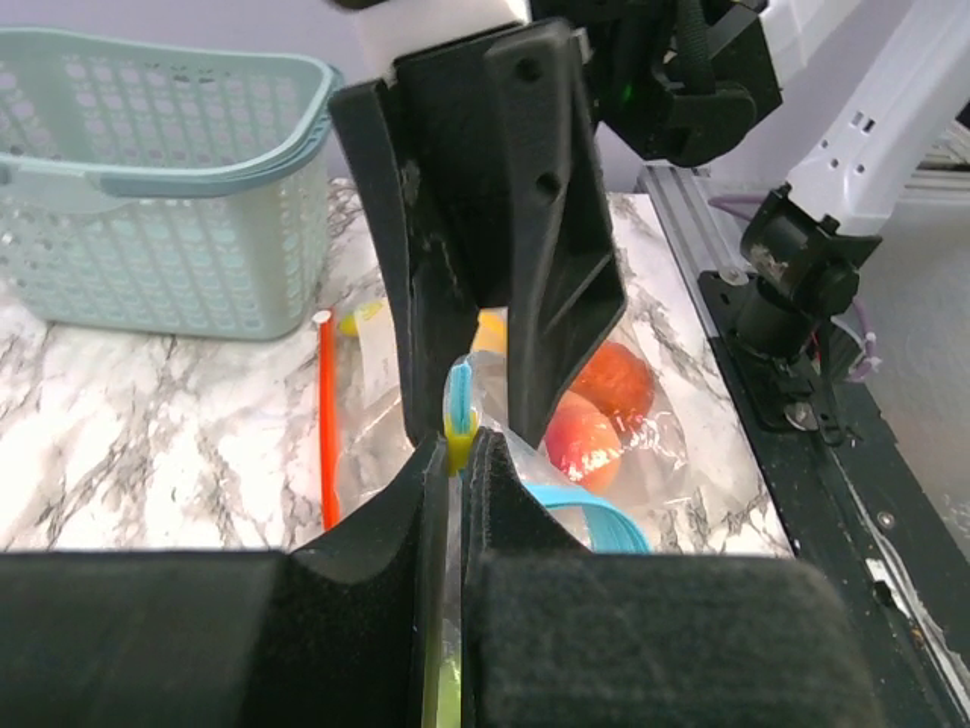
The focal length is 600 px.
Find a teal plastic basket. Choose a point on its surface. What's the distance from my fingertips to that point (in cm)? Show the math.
Where the fingertips would meet: pixel (461, 446), depth ≈ 14.9 cm
Teal plastic basket: pixel (162, 170), depth ≈ 36.1 cm
Forward = object depth - fingertip depth = 36.1 - 14.9 = 21.2 cm
Right of the fingertips ≈ -19.4 cm
Down from the fingertips ≈ -14.2 cm
Straight-line distance = √(forward² + right² + down²) = √(21.2² + (-19.4)² + (-14.2)²) = 32.1 cm
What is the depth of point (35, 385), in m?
0.452
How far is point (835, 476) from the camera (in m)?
0.458
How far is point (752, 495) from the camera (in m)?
0.444
